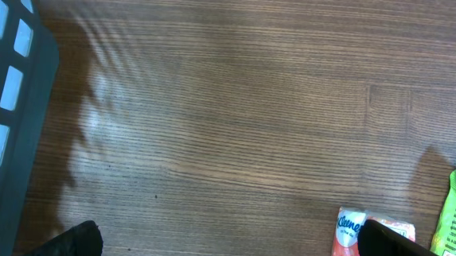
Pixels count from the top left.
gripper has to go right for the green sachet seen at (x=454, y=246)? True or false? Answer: true
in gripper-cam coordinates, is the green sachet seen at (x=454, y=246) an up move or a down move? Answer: In the picture, down.
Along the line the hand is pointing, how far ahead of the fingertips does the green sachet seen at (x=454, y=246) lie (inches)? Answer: Roughly 2.7 inches ahead of the tips.
